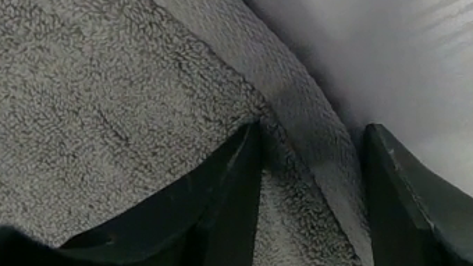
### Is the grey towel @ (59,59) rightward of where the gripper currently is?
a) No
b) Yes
a

